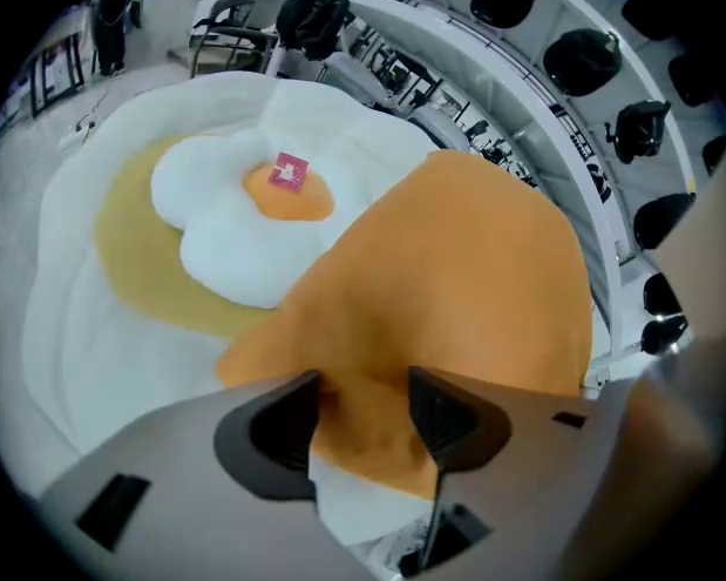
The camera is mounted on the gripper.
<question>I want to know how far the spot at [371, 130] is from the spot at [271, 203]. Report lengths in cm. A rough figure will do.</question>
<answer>39 centimeters</answer>
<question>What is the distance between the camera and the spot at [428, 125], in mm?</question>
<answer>505 millimeters</answer>
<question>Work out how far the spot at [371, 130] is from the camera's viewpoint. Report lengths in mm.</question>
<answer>367 millimeters</answer>
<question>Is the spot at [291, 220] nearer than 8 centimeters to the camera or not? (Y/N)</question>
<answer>N</answer>
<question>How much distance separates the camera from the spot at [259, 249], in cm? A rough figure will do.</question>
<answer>17 centimeters</answer>
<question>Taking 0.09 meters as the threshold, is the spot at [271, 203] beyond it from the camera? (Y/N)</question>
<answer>Y</answer>
